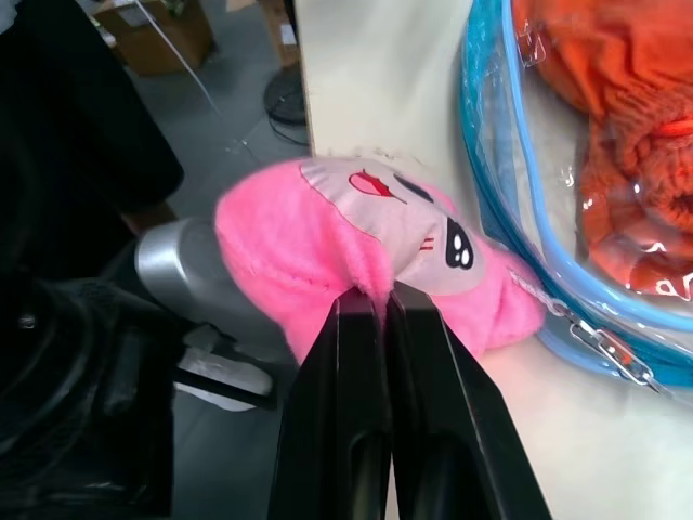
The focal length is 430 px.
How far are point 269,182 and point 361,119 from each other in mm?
151

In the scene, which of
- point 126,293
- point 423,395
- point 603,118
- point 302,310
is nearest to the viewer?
point 423,395

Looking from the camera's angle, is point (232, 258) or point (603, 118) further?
point (603, 118)

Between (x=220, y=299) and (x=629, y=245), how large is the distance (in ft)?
0.893

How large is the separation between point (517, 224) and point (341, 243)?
3.99 inches

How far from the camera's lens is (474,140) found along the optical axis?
196 mm

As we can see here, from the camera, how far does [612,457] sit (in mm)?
133

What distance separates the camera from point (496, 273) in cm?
13.2

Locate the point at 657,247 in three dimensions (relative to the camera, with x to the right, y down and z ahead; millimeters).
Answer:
(117, -4, 156)

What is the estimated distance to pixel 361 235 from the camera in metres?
0.101

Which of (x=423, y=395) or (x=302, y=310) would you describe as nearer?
(x=423, y=395)

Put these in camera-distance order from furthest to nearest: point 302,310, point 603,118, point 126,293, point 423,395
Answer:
point 126,293
point 603,118
point 302,310
point 423,395

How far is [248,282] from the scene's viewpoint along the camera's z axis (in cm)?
11.5

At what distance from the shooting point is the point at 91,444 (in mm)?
222

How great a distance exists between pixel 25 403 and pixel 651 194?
0.288 m

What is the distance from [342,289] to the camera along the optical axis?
4.11 inches

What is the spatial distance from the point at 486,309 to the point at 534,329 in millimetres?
33

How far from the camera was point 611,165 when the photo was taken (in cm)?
17.7

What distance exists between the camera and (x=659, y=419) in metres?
0.135

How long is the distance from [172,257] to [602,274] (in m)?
0.273

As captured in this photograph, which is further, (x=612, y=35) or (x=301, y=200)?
(x=612, y=35)

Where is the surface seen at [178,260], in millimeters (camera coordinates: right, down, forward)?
(-121, 1, 317)

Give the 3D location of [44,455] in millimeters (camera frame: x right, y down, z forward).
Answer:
(-146, 97, 208)
